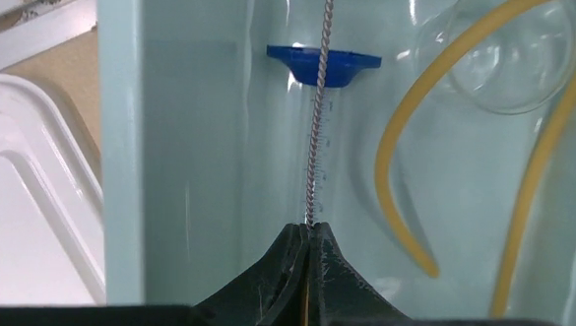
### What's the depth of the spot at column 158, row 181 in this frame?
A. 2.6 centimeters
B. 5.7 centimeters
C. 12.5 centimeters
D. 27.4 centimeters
C. 12.5 centimeters

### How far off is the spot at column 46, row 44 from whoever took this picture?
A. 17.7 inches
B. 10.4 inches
B. 10.4 inches

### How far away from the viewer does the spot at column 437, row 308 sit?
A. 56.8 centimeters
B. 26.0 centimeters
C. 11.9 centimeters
B. 26.0 centimeters

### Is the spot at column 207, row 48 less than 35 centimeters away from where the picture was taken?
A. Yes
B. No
A. Yes

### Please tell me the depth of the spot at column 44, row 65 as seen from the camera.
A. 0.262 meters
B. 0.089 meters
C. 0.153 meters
A. 0.262 meters

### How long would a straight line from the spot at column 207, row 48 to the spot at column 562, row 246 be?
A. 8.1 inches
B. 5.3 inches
A. 8.1 inches

